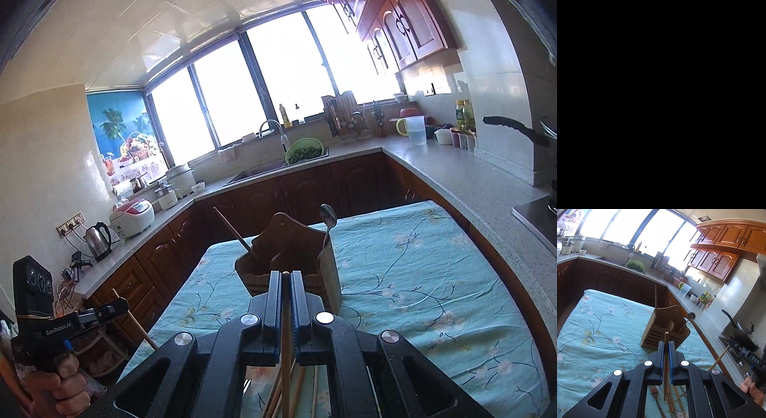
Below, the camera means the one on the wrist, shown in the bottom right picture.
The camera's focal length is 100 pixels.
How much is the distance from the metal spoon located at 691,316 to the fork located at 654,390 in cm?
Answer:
30.1 centimetres
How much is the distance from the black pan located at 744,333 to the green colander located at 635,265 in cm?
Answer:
157.9 centimetres
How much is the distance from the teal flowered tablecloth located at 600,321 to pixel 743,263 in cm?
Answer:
134.4 centimetres
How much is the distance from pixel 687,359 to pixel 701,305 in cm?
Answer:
94.6 centimetres
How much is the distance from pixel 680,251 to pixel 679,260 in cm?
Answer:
19.9 centimetres
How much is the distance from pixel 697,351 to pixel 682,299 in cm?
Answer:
74.8 centimetres
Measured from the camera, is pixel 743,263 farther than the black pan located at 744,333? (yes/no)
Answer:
yes
